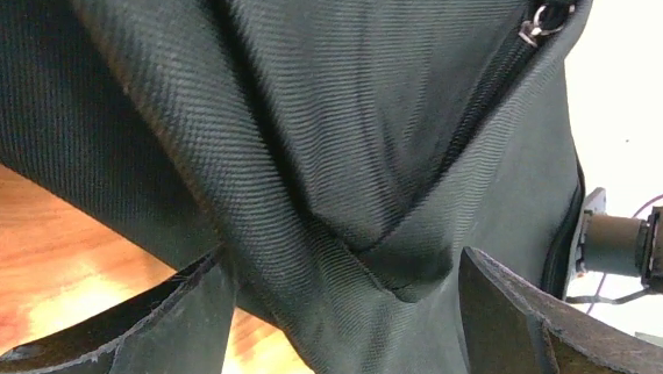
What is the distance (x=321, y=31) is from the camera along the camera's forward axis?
0.117 meters

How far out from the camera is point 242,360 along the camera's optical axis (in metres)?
0.209

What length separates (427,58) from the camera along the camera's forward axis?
0.489ft

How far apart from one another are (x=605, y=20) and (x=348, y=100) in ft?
1.903

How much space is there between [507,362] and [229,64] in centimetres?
8.1

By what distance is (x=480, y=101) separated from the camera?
16.0 cm

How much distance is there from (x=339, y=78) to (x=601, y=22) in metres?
0.568

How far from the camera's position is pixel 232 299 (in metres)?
0.139

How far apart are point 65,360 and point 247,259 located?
51mm

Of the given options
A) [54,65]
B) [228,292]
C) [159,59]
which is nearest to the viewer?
[159,59]

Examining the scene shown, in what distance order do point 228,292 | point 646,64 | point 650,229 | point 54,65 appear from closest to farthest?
point 54,65 < point 228,292 < point 650,229 < point 646,64

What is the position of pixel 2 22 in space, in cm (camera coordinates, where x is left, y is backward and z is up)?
(6.6, -10.3, 3.3)

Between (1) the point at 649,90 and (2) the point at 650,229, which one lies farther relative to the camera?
(1) the point at 649,90

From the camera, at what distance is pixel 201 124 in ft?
0.323

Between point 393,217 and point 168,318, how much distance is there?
0.237 ft

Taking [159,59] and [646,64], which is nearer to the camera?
[159,59]

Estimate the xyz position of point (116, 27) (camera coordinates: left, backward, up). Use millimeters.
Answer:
(35, -84, 26)

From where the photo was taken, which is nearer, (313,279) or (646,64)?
(313,279)

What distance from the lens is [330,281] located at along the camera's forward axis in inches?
5.55

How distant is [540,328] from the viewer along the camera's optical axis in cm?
8.4

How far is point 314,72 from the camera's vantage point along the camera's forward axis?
11.6 cm

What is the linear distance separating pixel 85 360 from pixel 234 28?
0.063 meters

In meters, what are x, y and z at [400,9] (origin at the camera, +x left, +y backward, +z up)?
(-0.019, -0.139, 0.049)
